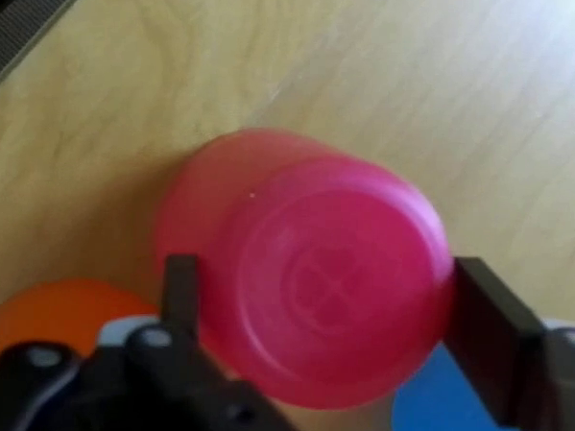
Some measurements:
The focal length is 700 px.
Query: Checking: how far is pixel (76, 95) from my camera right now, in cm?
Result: around 21.8 cm
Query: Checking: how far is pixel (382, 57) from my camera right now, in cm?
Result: around 24.2 cm
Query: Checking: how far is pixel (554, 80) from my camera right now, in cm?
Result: around 25.7 cm
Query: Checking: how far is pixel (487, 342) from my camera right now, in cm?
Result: around 14.9 cm
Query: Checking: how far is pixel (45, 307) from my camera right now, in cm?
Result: around 20.0 cm
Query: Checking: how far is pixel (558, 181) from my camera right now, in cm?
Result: around 26.1 cm
